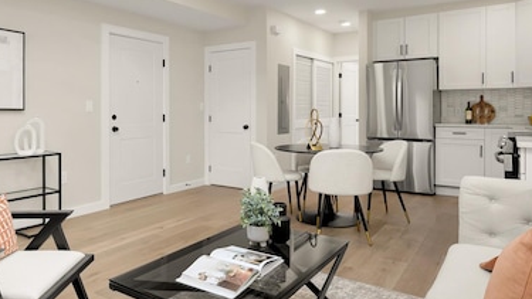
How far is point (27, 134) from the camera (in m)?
3.88
